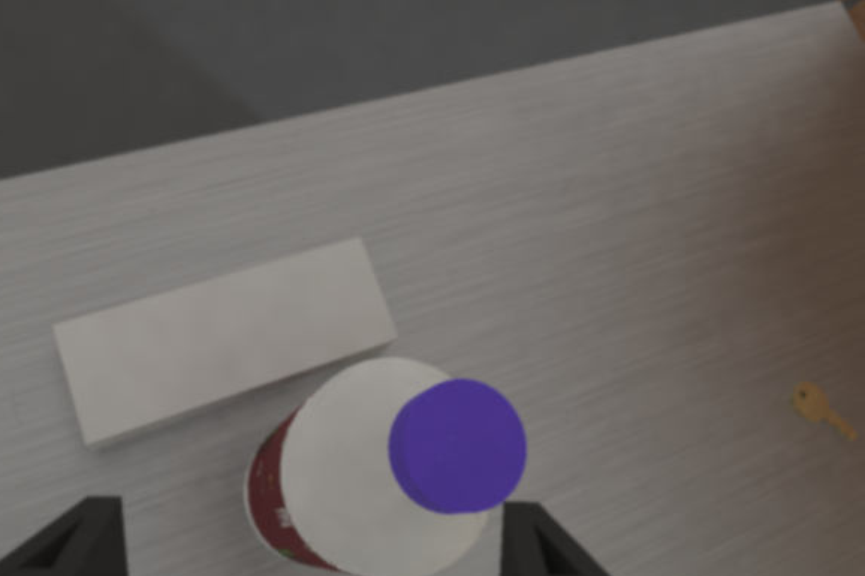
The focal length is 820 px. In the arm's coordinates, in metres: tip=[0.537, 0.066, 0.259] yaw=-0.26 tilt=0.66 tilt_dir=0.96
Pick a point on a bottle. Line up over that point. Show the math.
Bottle: pixel (355, 485)
Where the gripper would land if it went straight down: (205, 540)
Gap right in the image ~ 0.028 m
Gap up in the image ~ 0.015 m
Image right, in the arm's axes = (cos(yaw), sin(yaw)) = (cos(-0.26), sin(-0.26)) = (0.966, -0.257)
Image up, in the arm's axes = (-sin(yaw), cos(yaw)) = (0.257, 0.966)
Move = gap right * image right + gap up * image up = 0.028 * (0.966, -0.257) + 0.015 * (0.257, 0.966) = (0.031, 0.007) m
Target = tip + move = (0.537, 0.066) + (0.031, 0.007) = (0.568, 0.073) m
Distance to move = sqrt(0.031**2 + 0.007**2) = 0.032 m
Lined up before the move (within 0.02 m)? 0.032 >= 0.02, so no
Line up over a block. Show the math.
Block: pixel (222, 340)
Where the gripper would land if it went straight down: (205, 540)
Gap right in the image ~ -0.002 m
Gap up in the image ~ 0.080 m
Image right, in the arm's axes = (cos(yaw), sin(yaw)) = (cos(-0.26), sin(-0.26)) = (0.966, -0.257)
Image up, in the arm's axes = (-sin(yaw), cos(yaw)) = (0.257, 0.966)
Move = gap right * image right + gap up * image up = -0.002 * (0.966, -0.257) + 0.080 * (0.257, 0.966) = (0.019, 0.078) m
Target = tip + move = (0.537, 0.066) + (0.019, 0.078) = (0.556, 0.144) m
Distance to move = sqrt(0.019**2 + 0.078**2) = 0.080 m
Lined up before the move (within 0.02 m)? 0.080 >= 0.02, so no
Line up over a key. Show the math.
Key: pixel (817, 409)
Where the gripper would land if it went straight down: (205, 540)
Gap right in the image ~ 0.317 m
Gap up in the image ~ 0.069 m
Image right, in the arm's axes = (cos(yaw), sin(yaw)) = (cos(-0.26), sin(-0.26)) = (0.966, -0.257)
Image up, in the arm's axes = (-sin(yaw), cos(yaw)) = (0.257, 0.966)
Move = gap right * image right + gap up * image up = 0.317 * (0.966, -0.257) + 0.069 * (0.257, 0.966) = (0.324, -0.015) m
Target = tip + move = (0.537, 0.066) + (0.324, -0.015) = (0.861, 0.051) m
Distance to move = sqrt(0.324**2 + (-0.015)**2) = 0.324 m
Lined up before the move (within 0.02 m)? 0.324 >= 0.02, so no
